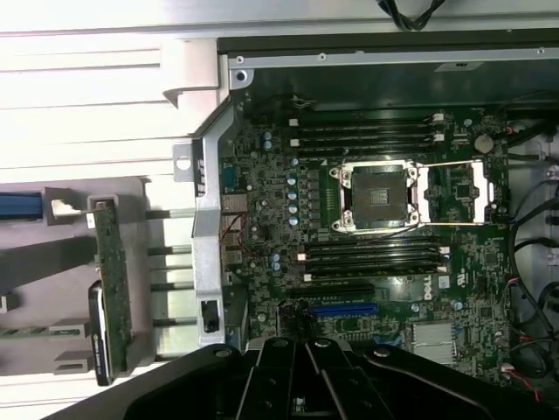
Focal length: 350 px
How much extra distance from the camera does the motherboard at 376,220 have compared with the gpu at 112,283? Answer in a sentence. How much farther the motherboard at 376,220 is than the gpu at 112,283 from the camera: 5.0 centimetres.
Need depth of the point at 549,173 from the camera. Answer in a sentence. From the lens, the point at 549,173 is about 37.7 centimetres away.
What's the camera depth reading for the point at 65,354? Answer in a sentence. From where the picture was taken, the point at 65,354 is about 36.1 centimetres away.
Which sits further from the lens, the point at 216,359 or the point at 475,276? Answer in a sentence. Out of the point at 475,276 and the point at 216,359, the one further from the camera is the point at 475,276.
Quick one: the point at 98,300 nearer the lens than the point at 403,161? yes
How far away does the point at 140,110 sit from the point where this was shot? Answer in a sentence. By my estimate, the point at 140,110 is 36.7 centimetres from the camera.
